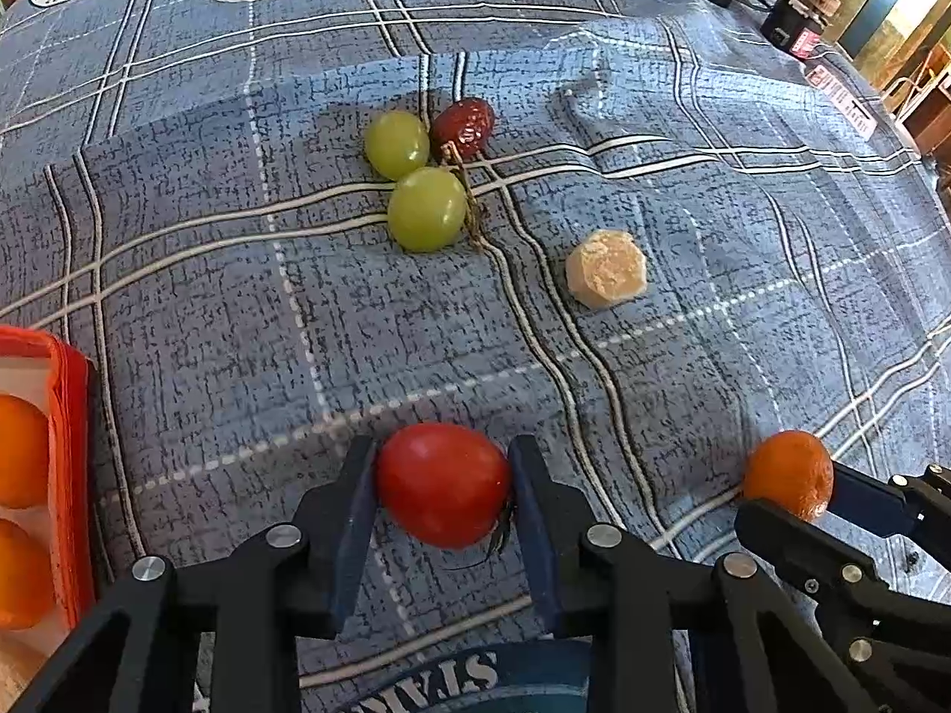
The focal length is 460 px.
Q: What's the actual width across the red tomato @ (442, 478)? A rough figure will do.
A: 3 cm
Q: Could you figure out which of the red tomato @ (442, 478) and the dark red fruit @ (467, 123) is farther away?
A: the dark red fruit
